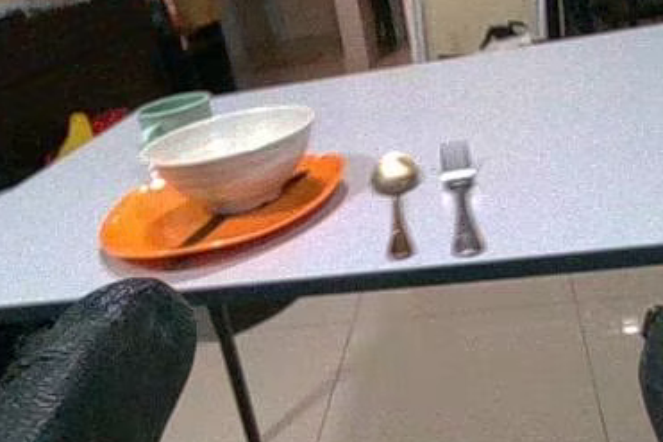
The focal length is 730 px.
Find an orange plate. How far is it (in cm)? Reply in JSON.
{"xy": [136, 224], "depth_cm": 61.6}
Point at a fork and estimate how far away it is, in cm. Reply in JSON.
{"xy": [460, 187], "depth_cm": 57.3}
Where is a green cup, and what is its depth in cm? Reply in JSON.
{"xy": [176, 115], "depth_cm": 73.0}
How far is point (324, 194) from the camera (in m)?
0.60
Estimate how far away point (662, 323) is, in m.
0.10
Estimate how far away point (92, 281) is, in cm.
55.6
